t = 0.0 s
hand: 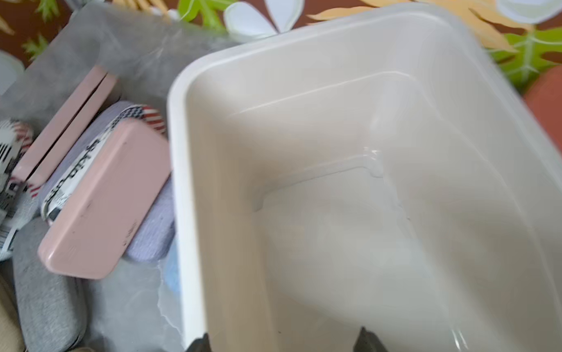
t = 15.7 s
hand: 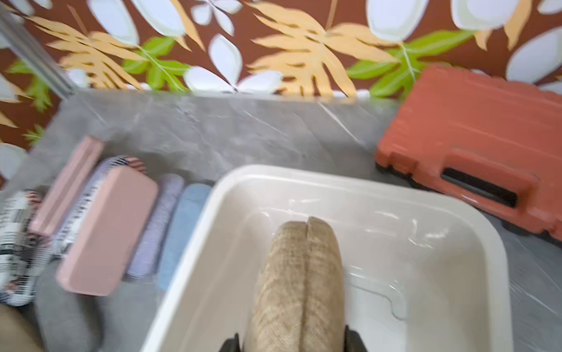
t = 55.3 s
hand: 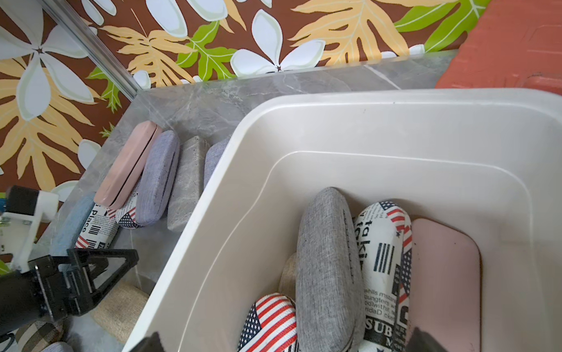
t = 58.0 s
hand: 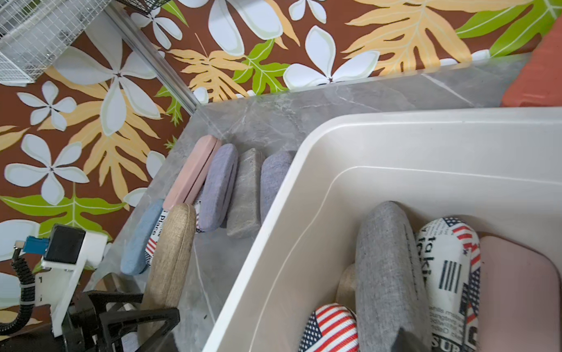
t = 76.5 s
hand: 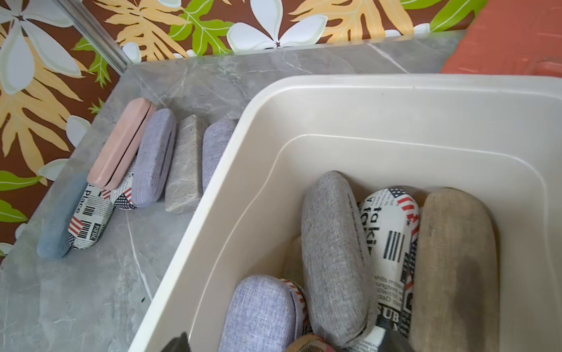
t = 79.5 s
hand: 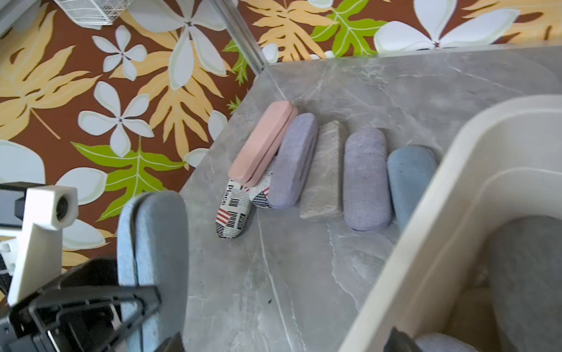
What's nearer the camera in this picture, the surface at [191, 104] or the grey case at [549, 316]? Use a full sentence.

Of the surface at [191, 104] and the grey case at [549, 316], the shallower in depth is the grey case at [549, 316].

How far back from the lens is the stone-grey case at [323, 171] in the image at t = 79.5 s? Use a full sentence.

The stone-grey case at [323, 171] in the image at t = 79.5 s is at a depth of 0.427 metres.

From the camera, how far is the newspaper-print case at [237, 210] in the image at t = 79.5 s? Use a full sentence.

Seen from the camera, the newspaper-print case at [237, 210] in the image at t = 79.5 s lies at a depth of 0.489 metres.

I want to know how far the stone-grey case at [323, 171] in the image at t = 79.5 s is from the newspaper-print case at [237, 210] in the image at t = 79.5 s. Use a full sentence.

The direct distance between the stone-grey case at [323, 171] in the image at t = 79.5 s and the newspaper-print case at [237, 210] in the image at t = 79.5 s works out to 0.168 metres.

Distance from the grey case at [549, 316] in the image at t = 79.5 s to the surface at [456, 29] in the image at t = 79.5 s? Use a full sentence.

The distance of the surface at [456, 29] in the image at t = 79.5 s from the grey case at [549, 316] in the image at t = 79.5 s is about 0.454 metres.

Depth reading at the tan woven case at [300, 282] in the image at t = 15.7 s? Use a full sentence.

The z-distance from the camera to the tan woven case at [300, 282] in the image at t = 15.7 s is 0.078 metres.

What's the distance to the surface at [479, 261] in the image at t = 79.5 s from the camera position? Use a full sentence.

Measured from the camera, the surface at [479, 261] in the image at t = 79.5 s is 0.257 metres away.

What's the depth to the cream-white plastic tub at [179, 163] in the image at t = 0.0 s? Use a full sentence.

The distance between the lens and the cream-white plastic tub at [179, 163] in the image at t = 0.0 s is 0.185 metres.

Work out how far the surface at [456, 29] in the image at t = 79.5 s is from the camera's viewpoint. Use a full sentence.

Along the camera's viewing axis, the surface at [456, 29] in the image at t = 79.5 s is 0.481 metres out.

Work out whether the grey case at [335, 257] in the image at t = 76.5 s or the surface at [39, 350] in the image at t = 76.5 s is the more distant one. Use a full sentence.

Between the grey case at [335, 257] in the image at t = 76.5 s and the surface at [39, 350] in the image at t = 76.5 s, the object deeper in the scene is the surface at [39, 350] in the image at t = 76.5 s.

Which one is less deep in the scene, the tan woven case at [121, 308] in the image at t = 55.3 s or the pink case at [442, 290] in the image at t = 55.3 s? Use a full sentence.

In the comparison between the tan woven case at [121, 308] in the image at t = 55.3 s and the pink case at [442, 290] in the image at t = 55.3 s, the closer to the camera is the pink case.

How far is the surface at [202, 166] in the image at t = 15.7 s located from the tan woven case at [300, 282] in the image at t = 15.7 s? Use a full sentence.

The vector from the surface at [202, 166] in the image at t = 15.7 s to the tan woven case at [300, 282] in the image at t = 15.7 s has a length of 0.449 metres.

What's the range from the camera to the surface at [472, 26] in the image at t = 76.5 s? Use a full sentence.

In camera coordinates, the surface at [472, 26] in the image at t = 76.5 s has a depth of 0.356 metres.

